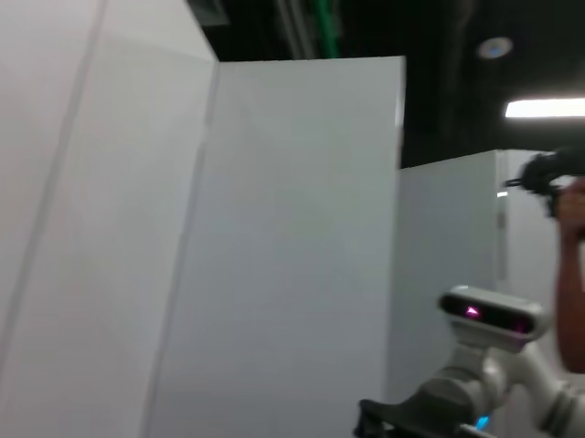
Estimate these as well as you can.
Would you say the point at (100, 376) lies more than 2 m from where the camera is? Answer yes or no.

No.

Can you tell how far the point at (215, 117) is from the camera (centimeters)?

115

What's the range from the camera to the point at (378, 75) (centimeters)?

112

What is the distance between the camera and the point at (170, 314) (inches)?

40

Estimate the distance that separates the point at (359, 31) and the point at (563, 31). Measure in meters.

1.16

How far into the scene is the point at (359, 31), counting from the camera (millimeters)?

3435

